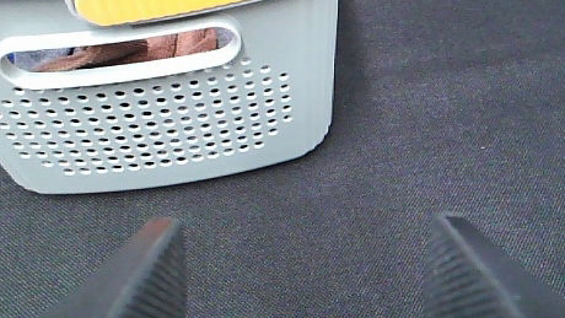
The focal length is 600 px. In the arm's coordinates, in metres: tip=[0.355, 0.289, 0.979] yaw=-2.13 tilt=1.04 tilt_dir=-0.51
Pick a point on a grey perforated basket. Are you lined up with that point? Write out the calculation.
Grey perforated basket: pixel (157, 120)
Spot straight below the gripper: below the picture
Offset right in the picture ≈ -0.096 m
Offset up in the picture ≈ 0.166 m
Picture right, in the arm's axes = (cos(yaw), sin(yaw)) = (cos(-2.13), sin(-2.13)) = (-0.531, -0.848)
Picture up, in the arm's axes = (-sin(yaw), cos(yaw)) = (0.848, -0.531)
Move = offset right · picture right + offset up · picture up = -0.096 · (-0.531, -0.848) + 0.166 · (0.848, -0.531) = (0.192, -0.007) m
Target = tip + move = (0.355, 0.289) + (0.192, -0.007) = (0.547, 0.282) m
Length of the move = √(0.192² + (-0.007)²) = 0.192 m
Lined up (within 0.02 m)? 0.192 ≥ 0.02, so no
